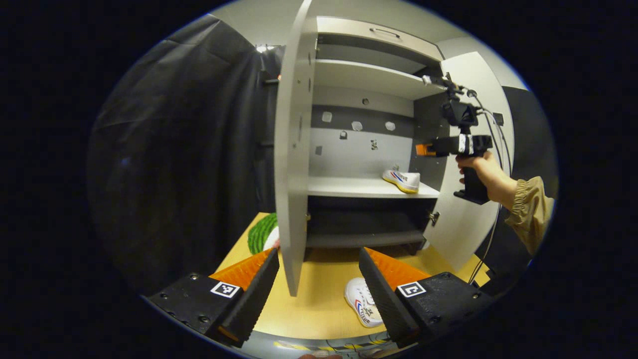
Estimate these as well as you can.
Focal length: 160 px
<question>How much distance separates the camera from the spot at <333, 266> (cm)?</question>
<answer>Approximately 50.0 cm.</answer>
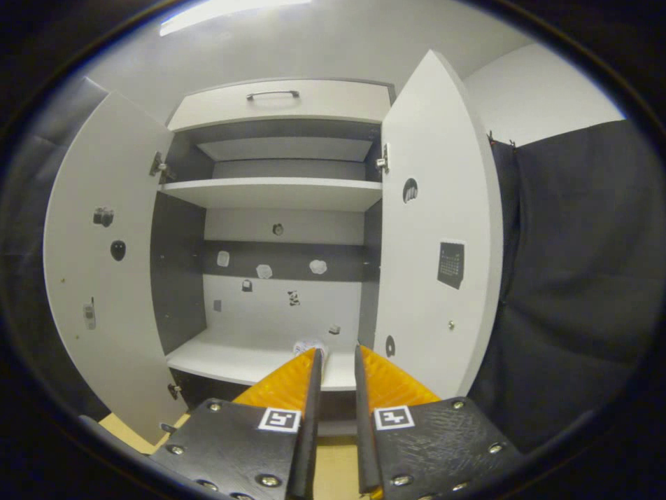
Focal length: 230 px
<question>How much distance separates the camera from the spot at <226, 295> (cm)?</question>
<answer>Approximately 65.2 cm.</answer>
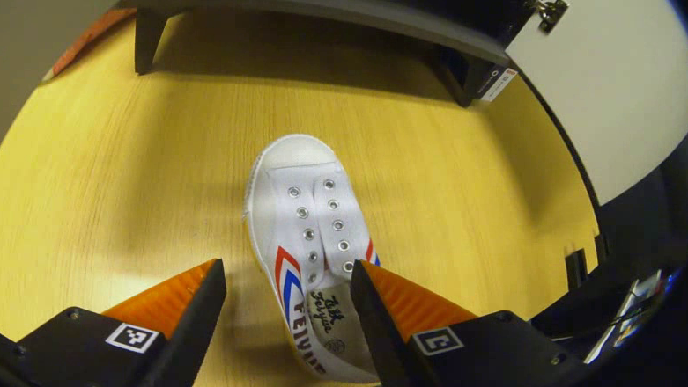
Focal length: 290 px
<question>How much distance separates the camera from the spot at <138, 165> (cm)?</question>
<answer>Approximately 20.1 cm.</answer>
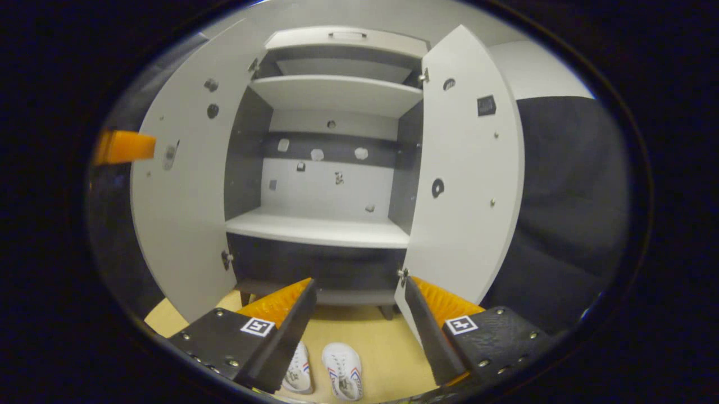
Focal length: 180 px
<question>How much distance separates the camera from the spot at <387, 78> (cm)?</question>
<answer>Approximately 55.5 cm.</answer>
